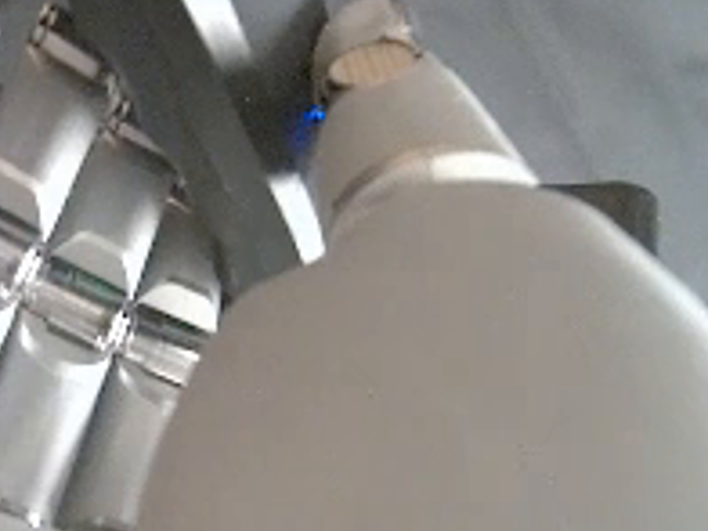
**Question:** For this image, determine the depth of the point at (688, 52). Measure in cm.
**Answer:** 81.9 cm

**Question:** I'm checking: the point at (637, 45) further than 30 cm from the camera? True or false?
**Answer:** true

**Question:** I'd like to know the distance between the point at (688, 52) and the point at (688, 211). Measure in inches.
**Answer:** 5.0 in

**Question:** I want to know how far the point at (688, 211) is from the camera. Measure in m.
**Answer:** 0.852 m

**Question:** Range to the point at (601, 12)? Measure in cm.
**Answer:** 76.1 cm

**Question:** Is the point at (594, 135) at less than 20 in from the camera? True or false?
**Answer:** false

